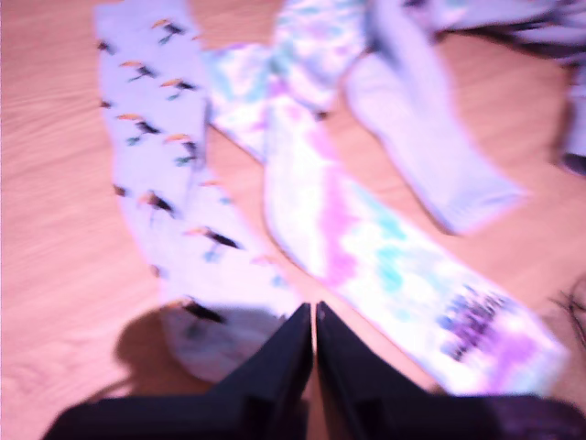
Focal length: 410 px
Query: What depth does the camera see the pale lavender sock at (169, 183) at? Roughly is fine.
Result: 242 mm
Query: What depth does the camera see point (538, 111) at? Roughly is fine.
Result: 343 mm
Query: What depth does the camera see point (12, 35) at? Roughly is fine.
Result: 312 mm
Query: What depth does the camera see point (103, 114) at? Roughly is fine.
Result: 285 mm
